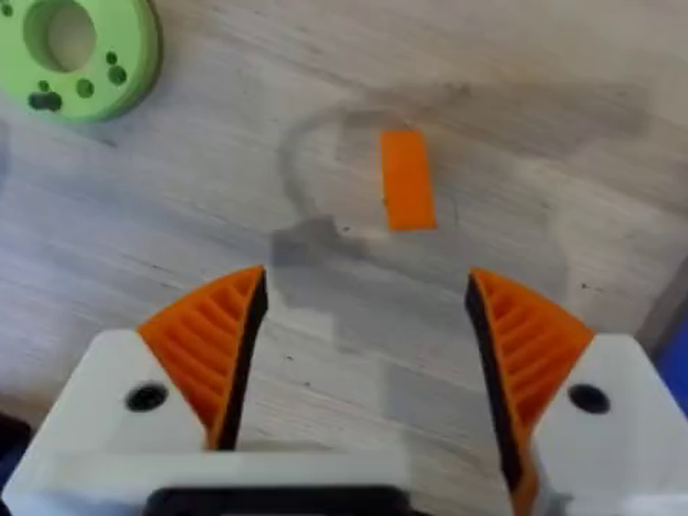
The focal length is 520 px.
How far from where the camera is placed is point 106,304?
321 millimetres

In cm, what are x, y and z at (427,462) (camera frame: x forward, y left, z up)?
(34.8, -5.6, -13.5)

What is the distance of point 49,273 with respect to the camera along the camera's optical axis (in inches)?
12.48

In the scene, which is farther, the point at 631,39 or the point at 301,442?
the point at 301,442

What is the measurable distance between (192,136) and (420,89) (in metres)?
0.13

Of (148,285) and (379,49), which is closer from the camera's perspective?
(379,49)

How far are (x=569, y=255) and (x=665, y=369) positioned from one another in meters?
0.08

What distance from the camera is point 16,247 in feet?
1.03

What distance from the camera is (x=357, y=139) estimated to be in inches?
11.55

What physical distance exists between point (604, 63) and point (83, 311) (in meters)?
0.33

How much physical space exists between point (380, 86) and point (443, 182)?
6.4 centimetres

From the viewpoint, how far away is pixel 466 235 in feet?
1.01

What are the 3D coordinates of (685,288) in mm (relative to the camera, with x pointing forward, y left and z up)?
(312, -206, -19)

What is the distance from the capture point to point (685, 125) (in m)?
0.29

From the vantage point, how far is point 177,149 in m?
0.30

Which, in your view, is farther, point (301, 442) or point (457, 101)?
point (301, 442)

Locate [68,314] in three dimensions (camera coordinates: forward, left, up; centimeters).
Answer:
(32.3, 16.8, -3.5)

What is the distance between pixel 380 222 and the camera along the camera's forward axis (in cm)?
30.5

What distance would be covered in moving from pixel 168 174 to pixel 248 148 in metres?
0.05

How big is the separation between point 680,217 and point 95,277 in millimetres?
347

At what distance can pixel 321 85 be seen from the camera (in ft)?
0.94
